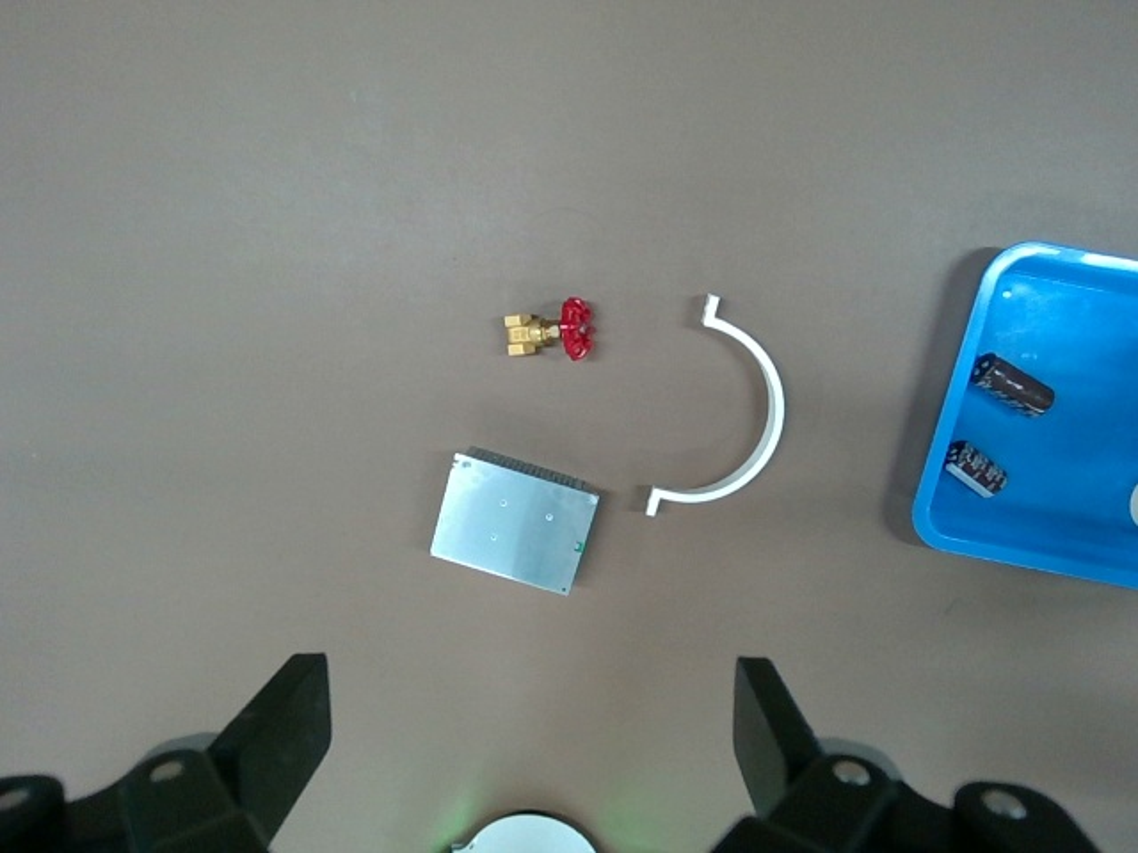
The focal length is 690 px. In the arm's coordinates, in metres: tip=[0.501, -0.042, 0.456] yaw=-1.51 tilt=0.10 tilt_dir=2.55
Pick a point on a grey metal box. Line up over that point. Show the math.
Grey metal box: at (516, 519)
Going straight down, the gripper lands at: (594, 418)
Gap right in the image ≈ -0.068 m
Gap up in the image ≈ -0.083 m
Image right, in the arm's axes = (cos(yaw), sin(yaw)) = (cos(-1.51), sin(-1.51)) = (0.061, -0.998)
Image up, in the arm's axes = (-sin(yaw), cos(yaw)) = (0.998, 0.061)
Move = gap right × image right + gap up × image up = -0.068 × (0.061, -0.998) + (-0.083) × (0.998, 0.061) = (-0.087, 0.063) m
Goal = tip + move = (0.501, -0.042) + (-0.087, 0.063) = (0.414, 0.021) m
Length of the move = √((-0.087)² + 0.063²) = 0.107 m
Lined up already (within 0.02 m)? 0.107 ≥ 0.02, so no
